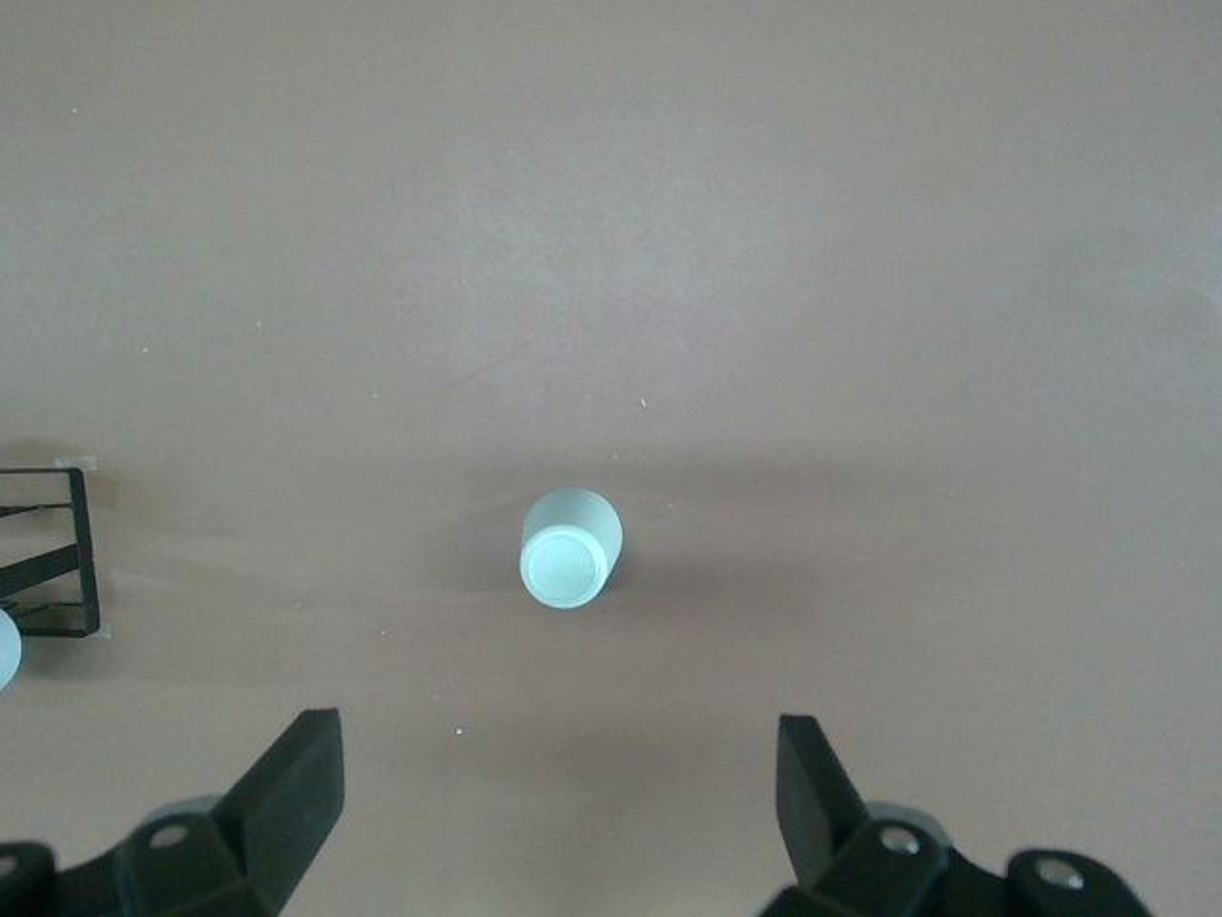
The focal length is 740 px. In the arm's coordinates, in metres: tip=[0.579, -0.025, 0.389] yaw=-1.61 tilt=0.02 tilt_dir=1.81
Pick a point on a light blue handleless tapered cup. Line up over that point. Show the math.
Light blue handleless tapered cup: pixel (569, 530)
Spot straight below the gripper: (608, 477)
Offset right in the picture: about -0.023 m
Offset up in the picture: about -0.021 m
Picture right, in the arm's axes = (cos(yaw), sin(yaw)) = (cos(-1.61), sin(-1.61)) = (-0.039, -0.999)
Picture up, in the arm's axes = (-sin(yaw), cos(yaw)) = (0.999, -0.039)
Move = offset right * picture right + offset up * picture up = -0.023 * (-0.039, -0.999) + (-0.021) * (0.999, -0.039) = (-0.020, 0.024) m
Target = tip + move = (0.579, -0.025) + (-0.020, 0.024) = (0.559, -0.001) m
Distance to move = sqrt((-0.020)^2 + 0.024^2) = 0.031 m
Lined up before moving (within 0.02 m)? 0.031 >= 0.02, so no
